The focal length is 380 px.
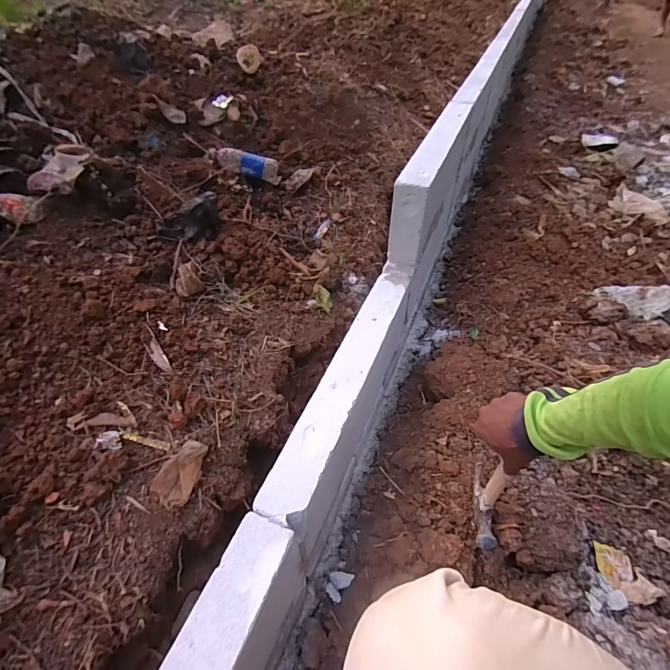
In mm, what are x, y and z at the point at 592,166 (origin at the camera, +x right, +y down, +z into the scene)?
(1294, -847, 1895)

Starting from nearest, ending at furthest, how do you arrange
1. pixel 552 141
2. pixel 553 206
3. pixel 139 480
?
pixel 139 480
pixel 553 206
pixel 552 141

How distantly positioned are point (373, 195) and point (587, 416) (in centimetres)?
113.8

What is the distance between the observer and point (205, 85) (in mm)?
1278

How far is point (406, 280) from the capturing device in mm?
896

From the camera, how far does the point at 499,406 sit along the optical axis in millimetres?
541

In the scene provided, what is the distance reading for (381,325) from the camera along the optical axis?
78.3 cm

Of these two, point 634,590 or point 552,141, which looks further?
point 552,141

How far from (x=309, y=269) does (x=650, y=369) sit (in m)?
0.763

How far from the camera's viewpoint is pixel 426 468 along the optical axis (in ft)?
2.460

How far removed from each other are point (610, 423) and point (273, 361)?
0.599 metres

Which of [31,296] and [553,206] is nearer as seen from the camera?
[31,296]

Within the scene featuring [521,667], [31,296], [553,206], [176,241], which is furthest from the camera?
[553,206]

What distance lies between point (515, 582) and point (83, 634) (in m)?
0.644

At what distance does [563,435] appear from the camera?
1.400ft

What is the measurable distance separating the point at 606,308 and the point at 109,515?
1.274m

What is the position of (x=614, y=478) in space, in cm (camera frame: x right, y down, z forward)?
(58.3, 29.9, 78.8)

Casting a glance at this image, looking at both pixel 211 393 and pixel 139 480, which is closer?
pixel 139 480

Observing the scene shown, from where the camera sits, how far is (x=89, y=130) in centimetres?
101.6

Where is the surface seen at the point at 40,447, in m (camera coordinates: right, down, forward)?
(-0.460, 0.175, 0.589)

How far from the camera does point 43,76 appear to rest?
1.023m

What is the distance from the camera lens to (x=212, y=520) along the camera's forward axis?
2.064 feet

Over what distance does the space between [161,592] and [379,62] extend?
240.7 cm
